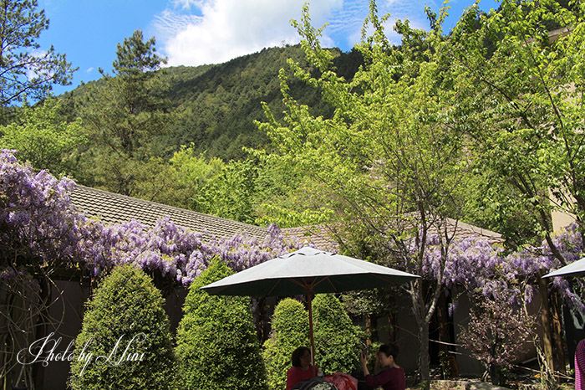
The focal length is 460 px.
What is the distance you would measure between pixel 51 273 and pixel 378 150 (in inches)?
258

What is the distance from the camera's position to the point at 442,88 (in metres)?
9.76

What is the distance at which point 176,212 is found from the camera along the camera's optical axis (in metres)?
14.3

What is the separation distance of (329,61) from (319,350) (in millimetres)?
6525

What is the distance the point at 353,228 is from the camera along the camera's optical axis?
1175 centimetres

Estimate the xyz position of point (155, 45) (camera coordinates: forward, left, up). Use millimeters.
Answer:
(33938, 10028, 10948)

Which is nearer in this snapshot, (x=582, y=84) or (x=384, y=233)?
(x=582, y=84)

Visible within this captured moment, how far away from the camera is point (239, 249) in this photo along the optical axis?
36.8ft

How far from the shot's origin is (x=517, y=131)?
8.34m

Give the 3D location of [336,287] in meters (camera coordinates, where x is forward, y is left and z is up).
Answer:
(7.02, -0.67, -1.40)

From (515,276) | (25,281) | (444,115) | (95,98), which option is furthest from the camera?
(95,98)

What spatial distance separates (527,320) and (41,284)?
34.3ft

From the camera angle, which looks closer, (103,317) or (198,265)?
(103,317)

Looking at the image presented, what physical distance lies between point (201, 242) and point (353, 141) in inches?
162

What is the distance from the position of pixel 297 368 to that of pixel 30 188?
15.5ft

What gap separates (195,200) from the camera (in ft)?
90.8

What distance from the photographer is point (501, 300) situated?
11.3m

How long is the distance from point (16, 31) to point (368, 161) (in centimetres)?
2396

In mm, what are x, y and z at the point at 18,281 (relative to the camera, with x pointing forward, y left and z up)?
(6918, 4094, -1294)

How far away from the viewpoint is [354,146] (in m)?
9.91

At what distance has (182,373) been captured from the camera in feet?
23.3

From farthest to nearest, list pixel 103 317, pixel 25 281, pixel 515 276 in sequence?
pixel 515 276 → pixel 25 281 → pixel 103 317
